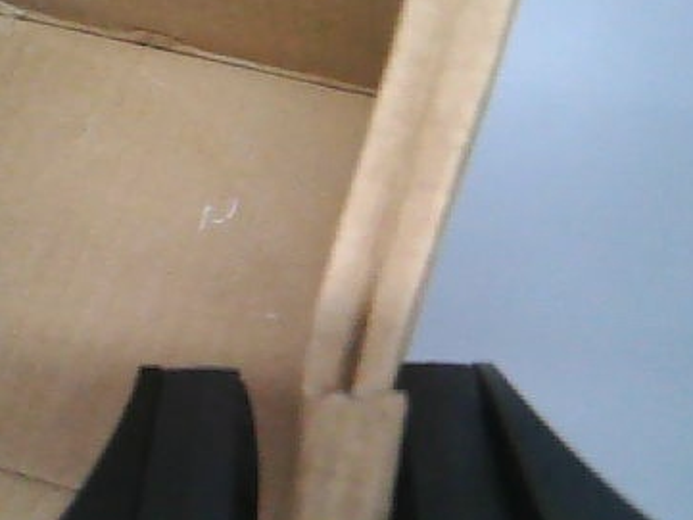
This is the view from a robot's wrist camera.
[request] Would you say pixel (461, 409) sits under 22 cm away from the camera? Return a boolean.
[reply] True
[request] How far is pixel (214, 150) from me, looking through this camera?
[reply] ~31 cm
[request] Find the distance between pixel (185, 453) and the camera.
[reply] ~9 cm
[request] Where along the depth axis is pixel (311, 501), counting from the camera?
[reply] ~9 cm
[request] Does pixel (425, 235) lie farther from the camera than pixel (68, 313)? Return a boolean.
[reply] False
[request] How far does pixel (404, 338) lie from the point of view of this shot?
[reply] ~9 cm
